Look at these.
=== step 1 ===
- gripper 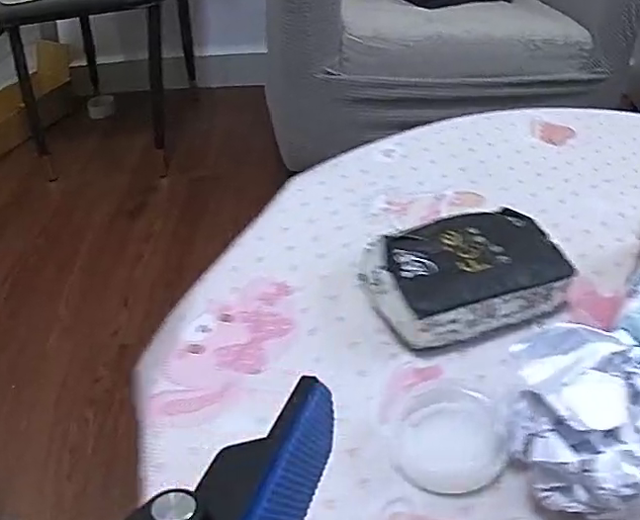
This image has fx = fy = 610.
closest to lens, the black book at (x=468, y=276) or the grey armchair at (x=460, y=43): The black book
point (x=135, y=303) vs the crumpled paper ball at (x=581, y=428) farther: Point (x=135, y=303)
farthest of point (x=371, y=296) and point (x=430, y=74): Point (x=430, y=74)
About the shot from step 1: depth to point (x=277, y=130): 113.9 cm
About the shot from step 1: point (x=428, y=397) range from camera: 20.7 cm
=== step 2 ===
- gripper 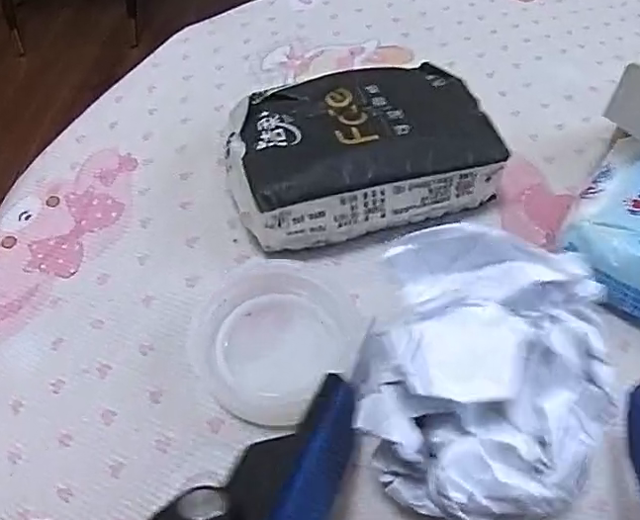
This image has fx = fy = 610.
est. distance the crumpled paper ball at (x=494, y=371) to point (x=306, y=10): 20.2 cm
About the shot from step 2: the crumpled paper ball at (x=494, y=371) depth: 9.7 cm
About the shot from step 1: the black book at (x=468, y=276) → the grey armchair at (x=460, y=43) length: 85.4 cm
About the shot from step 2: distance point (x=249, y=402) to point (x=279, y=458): 4.4 cm
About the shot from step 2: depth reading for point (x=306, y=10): 25.0 cm
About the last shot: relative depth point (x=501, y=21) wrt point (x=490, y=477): 15.1 cm
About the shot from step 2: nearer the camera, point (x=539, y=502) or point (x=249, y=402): Point (x=539, y=502)
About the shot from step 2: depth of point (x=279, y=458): 9.5 cm
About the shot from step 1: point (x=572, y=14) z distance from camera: 104.2 cm
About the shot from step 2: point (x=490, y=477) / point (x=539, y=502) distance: 1.1 cm
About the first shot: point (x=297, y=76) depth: 99.7 cm
